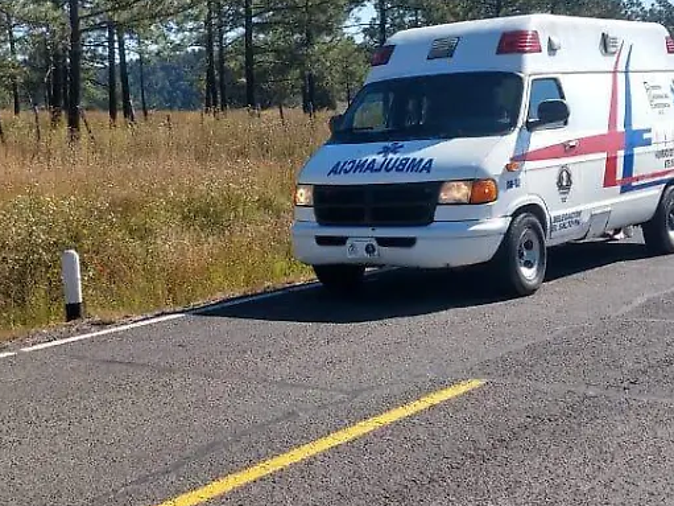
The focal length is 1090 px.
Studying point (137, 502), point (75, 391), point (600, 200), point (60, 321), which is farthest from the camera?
point (600, 200)

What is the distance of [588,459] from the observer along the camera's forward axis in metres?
5.38

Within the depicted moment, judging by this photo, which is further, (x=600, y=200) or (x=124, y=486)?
(x=600, y=200)

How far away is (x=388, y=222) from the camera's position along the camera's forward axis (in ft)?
31.8

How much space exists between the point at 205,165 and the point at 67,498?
12.4m

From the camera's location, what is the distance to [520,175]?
9.90m

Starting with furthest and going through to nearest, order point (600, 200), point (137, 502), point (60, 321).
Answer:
point (600, 200)
point (60, 321)
point (137, 502)

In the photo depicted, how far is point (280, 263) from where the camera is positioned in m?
12.2

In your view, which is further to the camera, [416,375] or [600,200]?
[600,200]

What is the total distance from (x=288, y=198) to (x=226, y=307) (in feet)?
20.8

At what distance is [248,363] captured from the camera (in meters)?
7.52

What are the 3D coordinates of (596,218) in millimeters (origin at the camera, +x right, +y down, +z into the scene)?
(2687, -356, 11413)

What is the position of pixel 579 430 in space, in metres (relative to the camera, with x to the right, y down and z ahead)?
(1.28, 0.94, 5.84)

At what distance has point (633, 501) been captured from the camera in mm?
4812

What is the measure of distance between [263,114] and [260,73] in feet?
92.9

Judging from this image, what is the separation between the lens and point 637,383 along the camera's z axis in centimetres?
678

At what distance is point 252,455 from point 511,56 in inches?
246

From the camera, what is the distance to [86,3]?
31857mm

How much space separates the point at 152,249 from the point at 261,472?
6659 millimetres

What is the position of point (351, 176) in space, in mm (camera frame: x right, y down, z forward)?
(127, -691, 9844)

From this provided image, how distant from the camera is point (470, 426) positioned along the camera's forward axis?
233 inches

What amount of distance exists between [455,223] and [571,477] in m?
4.52

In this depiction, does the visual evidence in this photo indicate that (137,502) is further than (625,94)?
No
